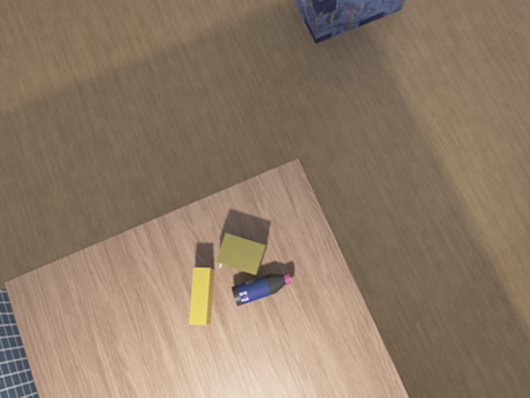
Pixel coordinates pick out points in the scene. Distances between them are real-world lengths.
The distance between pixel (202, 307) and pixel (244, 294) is 104 mm.
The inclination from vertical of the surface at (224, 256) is 90°.
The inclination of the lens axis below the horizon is 77°.
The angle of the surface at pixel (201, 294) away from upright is 90°.
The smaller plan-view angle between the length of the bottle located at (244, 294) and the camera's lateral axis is 18°.
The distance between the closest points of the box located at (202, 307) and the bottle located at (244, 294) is 50 mm.
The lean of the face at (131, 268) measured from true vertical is 90°.
